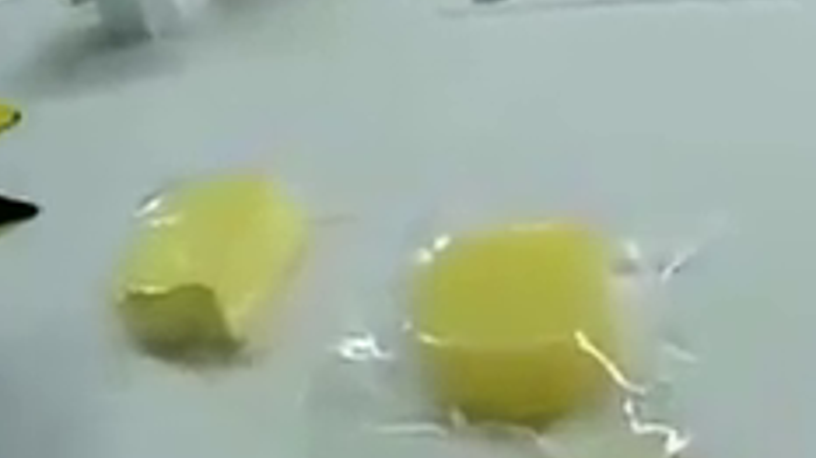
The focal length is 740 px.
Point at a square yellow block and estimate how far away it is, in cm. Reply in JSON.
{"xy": [516, 298], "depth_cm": 26.7}
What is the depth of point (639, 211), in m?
0.344
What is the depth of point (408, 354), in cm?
31.3
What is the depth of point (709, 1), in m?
0.502
